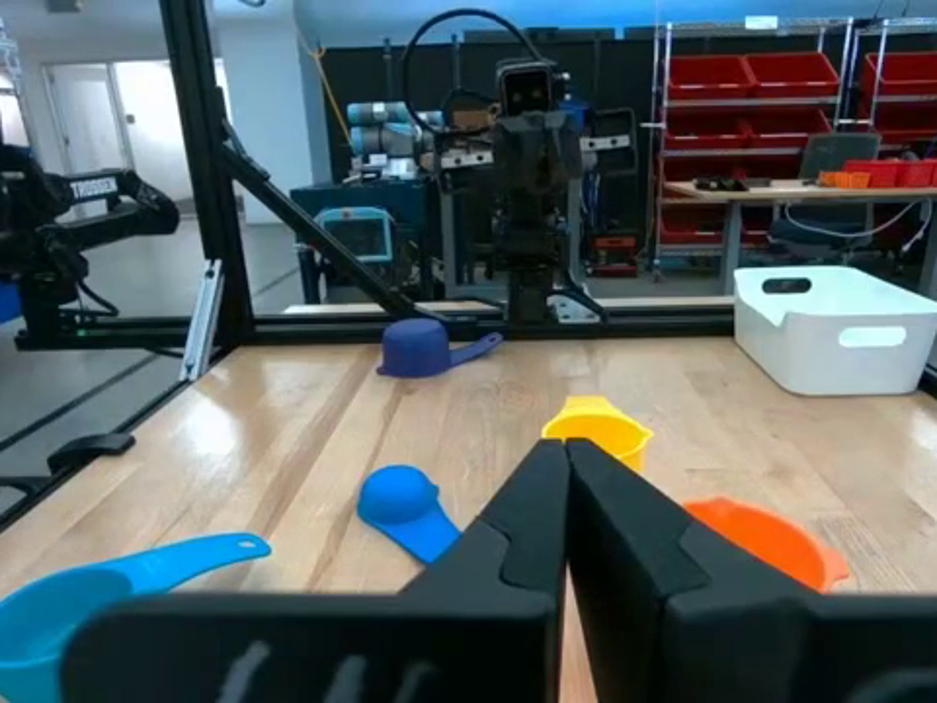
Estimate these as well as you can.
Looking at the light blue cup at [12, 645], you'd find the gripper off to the right in this shot.
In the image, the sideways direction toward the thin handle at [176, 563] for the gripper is left.
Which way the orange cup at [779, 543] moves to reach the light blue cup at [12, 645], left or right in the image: left.
